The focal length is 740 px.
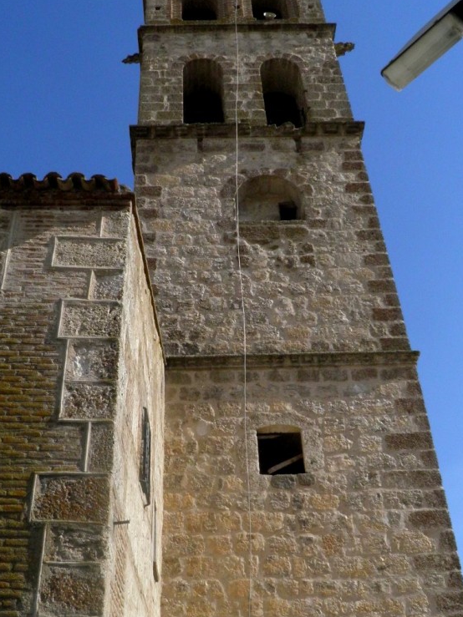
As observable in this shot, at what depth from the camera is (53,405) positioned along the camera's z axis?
4.47 metres

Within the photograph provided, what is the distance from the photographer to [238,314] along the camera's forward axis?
27.1 feet

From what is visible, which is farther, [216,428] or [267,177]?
[267,177]

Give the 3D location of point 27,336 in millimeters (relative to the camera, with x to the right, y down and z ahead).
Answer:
(-1365, 189, 4860)

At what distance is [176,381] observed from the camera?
25.0 feet

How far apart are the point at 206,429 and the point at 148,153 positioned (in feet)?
14.2

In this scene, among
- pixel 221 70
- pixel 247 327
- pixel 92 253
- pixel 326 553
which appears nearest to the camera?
pixel 92 253

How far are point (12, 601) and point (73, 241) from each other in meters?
2.65

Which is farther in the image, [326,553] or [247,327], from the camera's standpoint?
[247,327]

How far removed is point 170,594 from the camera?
6.24 metres

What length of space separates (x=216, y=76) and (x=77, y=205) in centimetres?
689

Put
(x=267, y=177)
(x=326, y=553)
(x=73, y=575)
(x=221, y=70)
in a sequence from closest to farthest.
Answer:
(x=73, y=575) → (x=326, y=553) → (x=267, y=177) → (x=221, y=70)

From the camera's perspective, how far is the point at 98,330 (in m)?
4.88

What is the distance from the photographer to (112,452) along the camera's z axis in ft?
14.0

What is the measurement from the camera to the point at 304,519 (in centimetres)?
672

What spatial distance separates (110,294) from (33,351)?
0.69 m

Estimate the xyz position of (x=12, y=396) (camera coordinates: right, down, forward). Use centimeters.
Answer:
(-137, 55, 453)

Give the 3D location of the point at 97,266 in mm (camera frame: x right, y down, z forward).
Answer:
(-964, -300, 5266)

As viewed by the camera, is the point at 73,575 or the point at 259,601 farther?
the point at 259,601

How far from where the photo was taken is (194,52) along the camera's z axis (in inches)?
472

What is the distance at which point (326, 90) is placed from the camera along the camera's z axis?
37.3ft

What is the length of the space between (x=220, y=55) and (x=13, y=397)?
8.79 meters

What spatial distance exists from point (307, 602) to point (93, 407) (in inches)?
120
